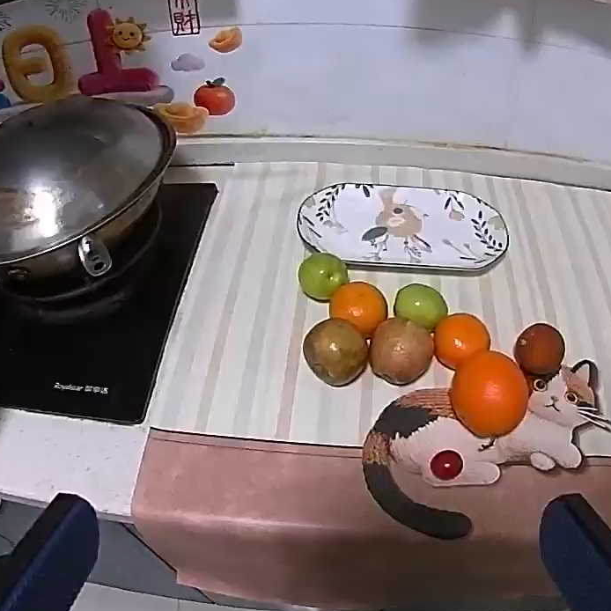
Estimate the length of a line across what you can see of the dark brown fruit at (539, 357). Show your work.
Real size ~ 6.0 cm
Edges: (539, 323), (539, 379)
Size in the image = 379 - 323 = 56 px
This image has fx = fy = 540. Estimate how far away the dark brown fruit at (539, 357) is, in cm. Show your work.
Depth = focal length * real size / size in the image = 540 * 6.0 / 56 = 57.9 cm
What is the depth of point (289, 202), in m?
0.750
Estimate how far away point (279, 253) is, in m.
0.688
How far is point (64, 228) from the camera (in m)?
0.495
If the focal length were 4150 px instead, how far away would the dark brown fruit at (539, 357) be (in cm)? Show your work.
Depth = focal length * real size / size in the image = 4150 * 6.0 / 56 = 444.6 cm
